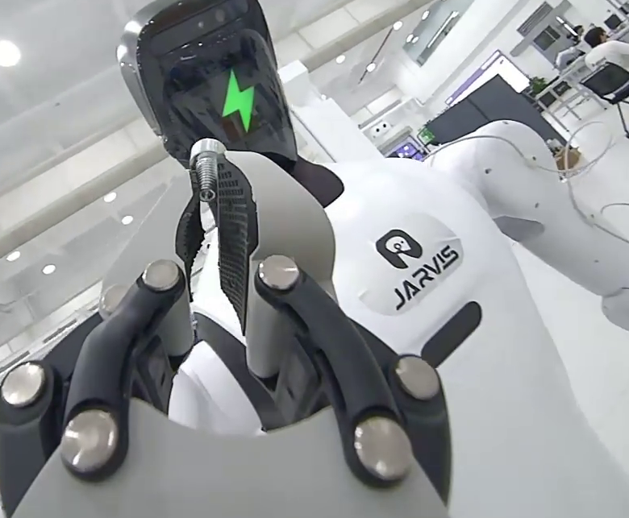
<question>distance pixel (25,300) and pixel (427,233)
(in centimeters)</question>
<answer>704.3 centimeters</answer>
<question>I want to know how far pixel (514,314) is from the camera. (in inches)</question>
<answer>14.3 inches</answer>
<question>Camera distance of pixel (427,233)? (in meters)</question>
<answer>0.337 meters</answer>
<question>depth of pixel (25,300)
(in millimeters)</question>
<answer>5568 millimeters</answer>
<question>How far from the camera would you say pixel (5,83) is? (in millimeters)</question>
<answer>2968 millimeters</answer>
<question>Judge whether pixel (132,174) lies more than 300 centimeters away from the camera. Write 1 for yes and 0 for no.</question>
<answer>1</answer>
